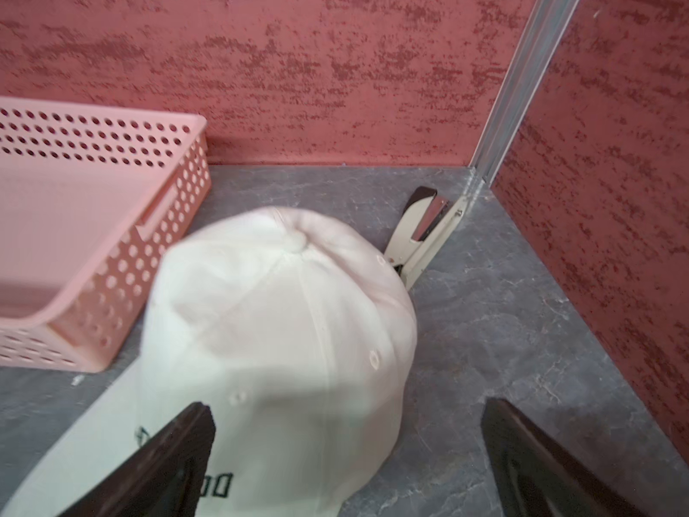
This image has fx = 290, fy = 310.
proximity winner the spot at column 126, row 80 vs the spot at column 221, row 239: The spot at column 221, row 239.
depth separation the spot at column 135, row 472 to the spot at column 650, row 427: 16.2cm.
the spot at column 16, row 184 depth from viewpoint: 34.2cm.
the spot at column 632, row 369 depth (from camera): 29.4cm.
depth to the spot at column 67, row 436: 19.6cm.
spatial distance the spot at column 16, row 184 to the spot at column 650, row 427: 67.2cm.
